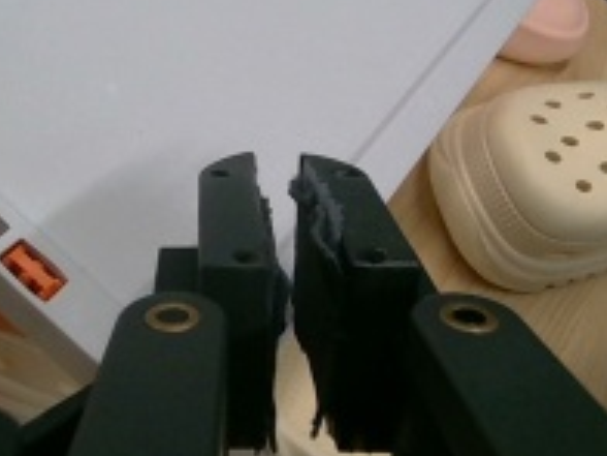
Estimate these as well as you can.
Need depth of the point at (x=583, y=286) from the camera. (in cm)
39.4 centimeters

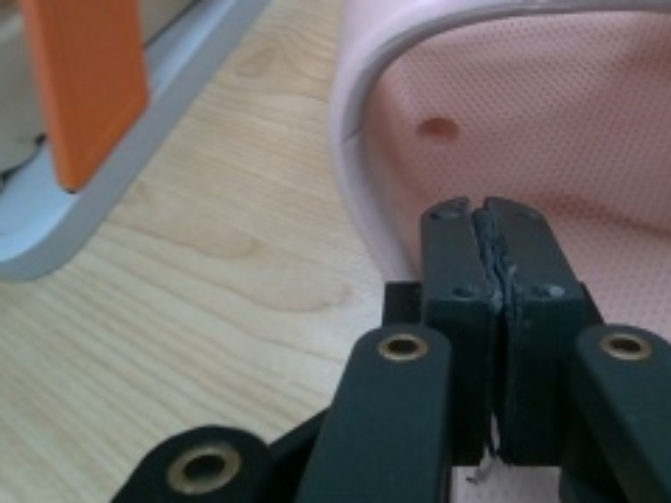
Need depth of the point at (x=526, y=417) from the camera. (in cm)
7.9 centimeters

